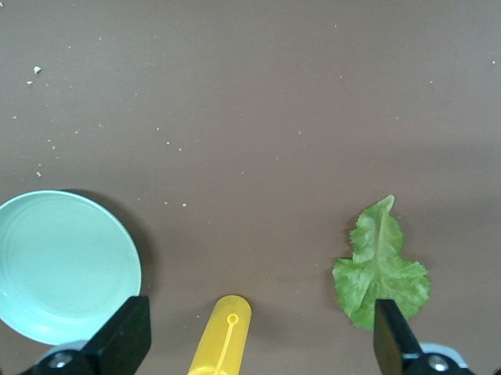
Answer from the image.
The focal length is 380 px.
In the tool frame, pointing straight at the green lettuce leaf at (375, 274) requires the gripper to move down.
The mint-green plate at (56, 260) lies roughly 41.7 cm from the fingertips.
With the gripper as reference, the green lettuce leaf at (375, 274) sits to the right.
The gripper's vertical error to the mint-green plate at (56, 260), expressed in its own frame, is 8.8 cm down.
